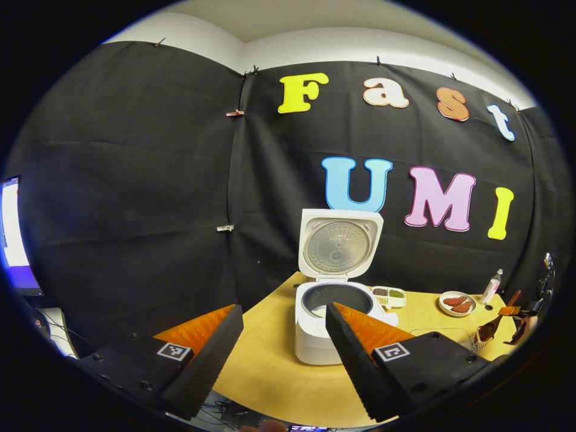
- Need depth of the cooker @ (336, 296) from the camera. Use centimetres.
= 55.4
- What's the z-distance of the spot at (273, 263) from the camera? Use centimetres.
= 104.9
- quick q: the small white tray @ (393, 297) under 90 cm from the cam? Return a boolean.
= True
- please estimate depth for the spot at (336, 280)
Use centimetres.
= 58.0
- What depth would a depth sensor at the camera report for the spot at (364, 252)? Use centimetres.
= 54.6
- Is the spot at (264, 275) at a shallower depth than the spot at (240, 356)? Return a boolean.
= False
